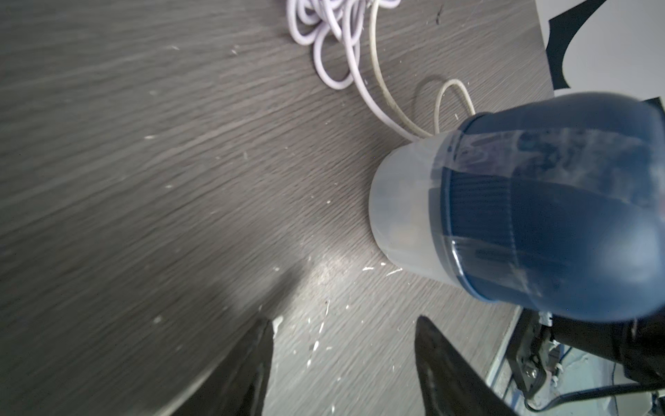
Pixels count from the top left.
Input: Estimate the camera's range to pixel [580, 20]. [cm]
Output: 36.6 cm
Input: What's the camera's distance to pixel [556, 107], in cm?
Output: 8.7 cm
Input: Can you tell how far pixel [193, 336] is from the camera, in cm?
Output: 9.7 cm
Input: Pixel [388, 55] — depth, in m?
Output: 0.168 m
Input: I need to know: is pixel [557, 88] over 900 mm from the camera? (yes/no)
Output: No
